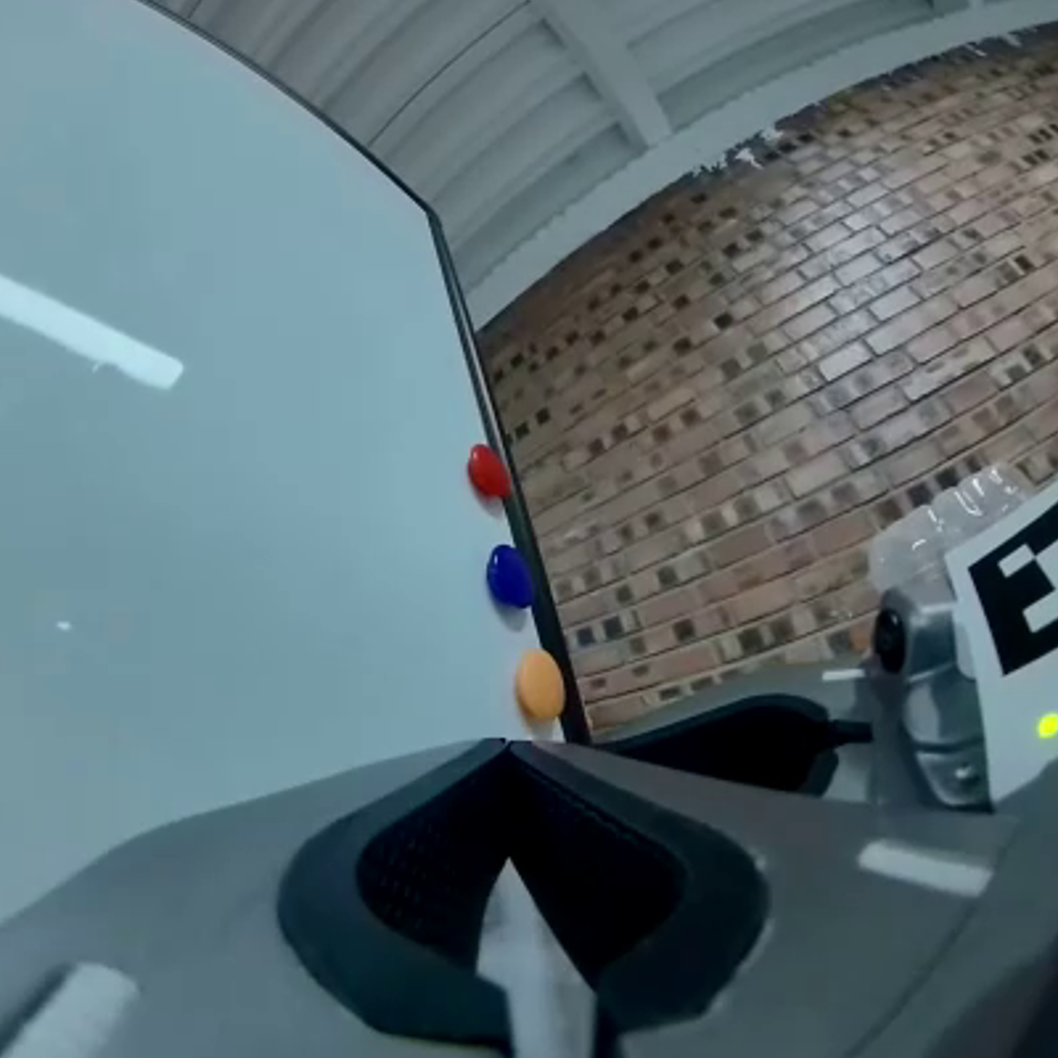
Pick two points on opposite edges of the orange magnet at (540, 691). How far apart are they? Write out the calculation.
Real size: about 2.8 cm
Opposite edges: (540, 651), (540, 720)
Size in the image = 720 - 651 = 69 px
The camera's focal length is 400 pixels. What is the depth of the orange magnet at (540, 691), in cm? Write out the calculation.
Distance from the camera = focal length * real size / size in the image = 400 * 2.8 / 69 = 16.2 cm
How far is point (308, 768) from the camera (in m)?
0.097
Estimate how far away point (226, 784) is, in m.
0.076
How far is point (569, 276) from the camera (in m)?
1.063
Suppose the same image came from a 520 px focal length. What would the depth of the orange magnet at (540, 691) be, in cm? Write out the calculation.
Distance from the camera = focal length * real size / size in the image = 520 * 2.8 / 69 = 21.1 cm
